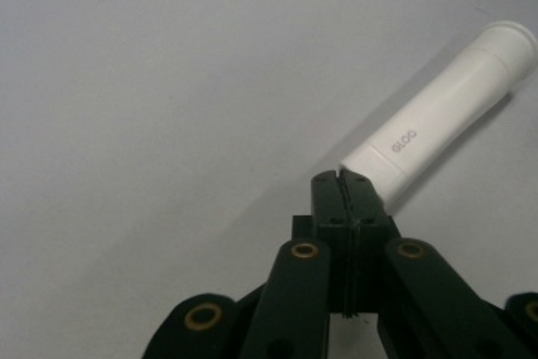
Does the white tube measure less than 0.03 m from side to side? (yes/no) Yes.
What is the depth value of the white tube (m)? 0.101 m.
